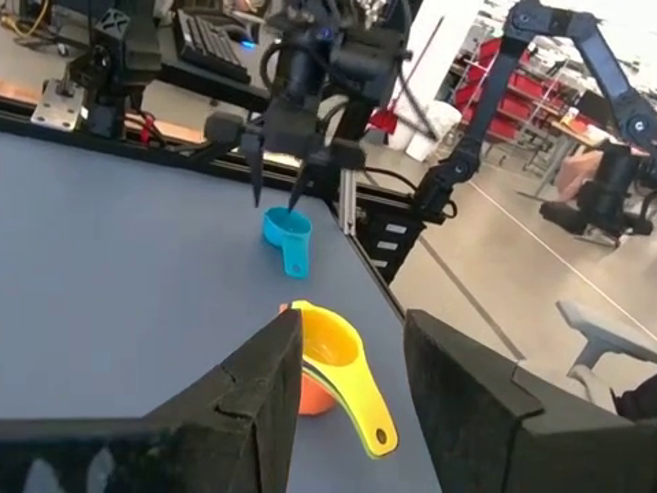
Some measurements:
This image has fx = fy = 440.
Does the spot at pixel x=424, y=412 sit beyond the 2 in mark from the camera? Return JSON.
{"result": true}
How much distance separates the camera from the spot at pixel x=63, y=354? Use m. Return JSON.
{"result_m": 0.328}
